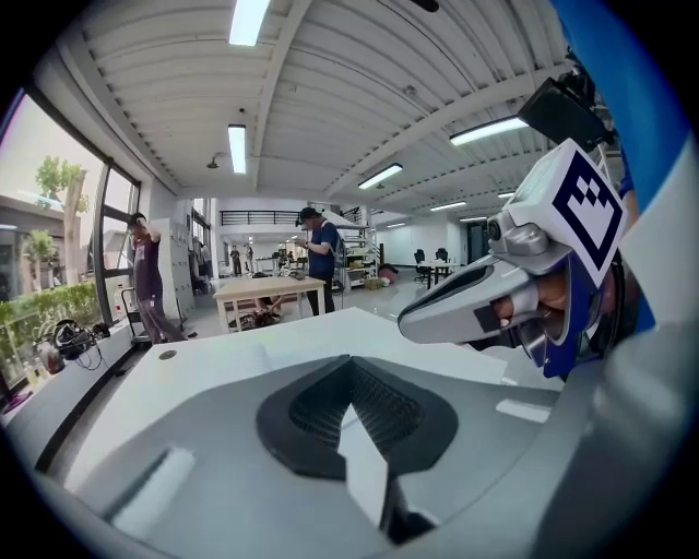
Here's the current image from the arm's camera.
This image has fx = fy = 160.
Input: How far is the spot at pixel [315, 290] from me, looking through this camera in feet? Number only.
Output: 6.3
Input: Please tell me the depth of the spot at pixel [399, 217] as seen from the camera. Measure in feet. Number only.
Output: 18.0
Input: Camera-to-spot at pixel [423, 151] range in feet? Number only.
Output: 8.0
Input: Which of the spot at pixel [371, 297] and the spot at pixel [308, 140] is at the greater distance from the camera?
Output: spot at pixel [371, 297]
